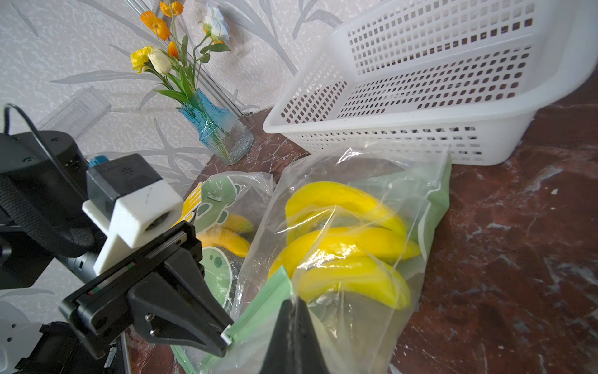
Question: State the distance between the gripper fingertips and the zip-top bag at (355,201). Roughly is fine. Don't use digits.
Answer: One hundred fifty millimetres

